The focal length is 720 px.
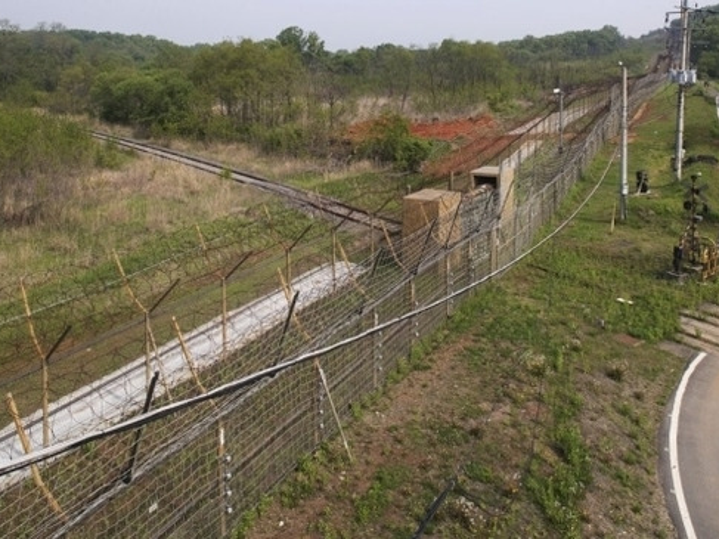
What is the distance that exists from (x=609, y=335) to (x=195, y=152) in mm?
31227

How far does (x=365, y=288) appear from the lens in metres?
10.8

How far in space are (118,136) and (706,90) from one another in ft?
151

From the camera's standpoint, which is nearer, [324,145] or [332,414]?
[332,414]

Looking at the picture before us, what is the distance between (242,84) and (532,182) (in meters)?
27.4

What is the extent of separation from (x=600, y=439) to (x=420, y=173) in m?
21.2

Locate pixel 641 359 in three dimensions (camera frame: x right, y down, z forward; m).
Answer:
(4.43, 1.42, 11.27)

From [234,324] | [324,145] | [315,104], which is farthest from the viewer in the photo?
[315,104]

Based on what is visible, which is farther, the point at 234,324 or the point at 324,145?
the point at 324,145

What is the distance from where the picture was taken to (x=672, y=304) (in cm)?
1334

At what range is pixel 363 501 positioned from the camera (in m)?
7.25

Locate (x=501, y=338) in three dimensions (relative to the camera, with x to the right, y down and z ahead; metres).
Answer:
(2.26, 1.11, 11.51)

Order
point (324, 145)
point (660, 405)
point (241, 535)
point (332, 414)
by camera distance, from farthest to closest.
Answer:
point (324, 145) > point (660, 405) > point (332, 414) > point (241, 535)

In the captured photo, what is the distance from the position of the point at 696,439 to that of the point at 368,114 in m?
39.9

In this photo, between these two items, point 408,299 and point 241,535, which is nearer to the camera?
point 241,535

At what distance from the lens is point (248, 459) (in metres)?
7.16

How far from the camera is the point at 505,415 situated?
9148 mm

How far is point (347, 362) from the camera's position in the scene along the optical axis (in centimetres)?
906

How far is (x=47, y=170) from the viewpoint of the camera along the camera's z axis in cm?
2391

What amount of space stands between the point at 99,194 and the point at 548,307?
18.0 metres

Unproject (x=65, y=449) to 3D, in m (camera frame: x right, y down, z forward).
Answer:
(-1.07, 0.66, 2.68)

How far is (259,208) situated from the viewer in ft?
74.0

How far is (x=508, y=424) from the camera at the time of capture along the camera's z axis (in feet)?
29.3
